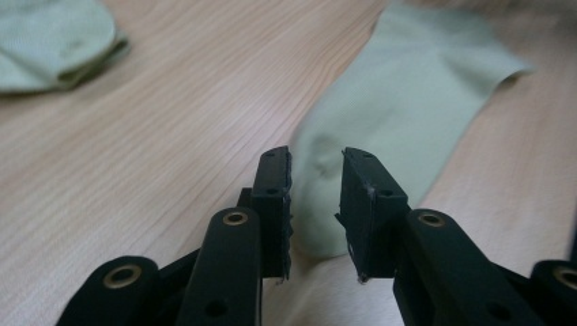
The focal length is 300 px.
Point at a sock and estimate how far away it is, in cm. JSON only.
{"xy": [408, 102], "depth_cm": 15.6}
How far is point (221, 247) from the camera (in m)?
0.062
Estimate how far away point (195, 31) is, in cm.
18.0
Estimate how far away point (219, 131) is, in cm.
14.4
